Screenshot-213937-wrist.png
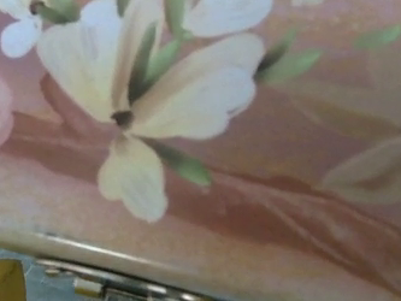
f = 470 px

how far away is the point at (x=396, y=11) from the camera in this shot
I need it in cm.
5.5cm
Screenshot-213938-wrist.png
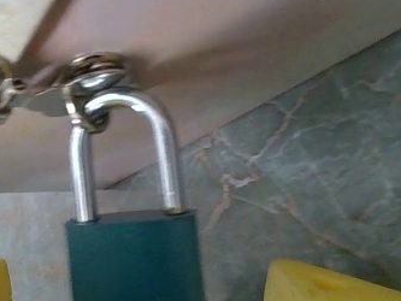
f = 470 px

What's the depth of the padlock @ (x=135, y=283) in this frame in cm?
8.4cm
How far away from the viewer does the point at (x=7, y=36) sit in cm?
6.5cm
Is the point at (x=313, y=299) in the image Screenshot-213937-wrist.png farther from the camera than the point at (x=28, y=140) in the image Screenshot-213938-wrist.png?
Nope
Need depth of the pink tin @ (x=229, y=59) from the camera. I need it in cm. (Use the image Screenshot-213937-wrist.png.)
5.6cm
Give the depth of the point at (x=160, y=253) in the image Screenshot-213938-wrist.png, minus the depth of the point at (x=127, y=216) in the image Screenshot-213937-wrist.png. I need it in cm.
2.7cm
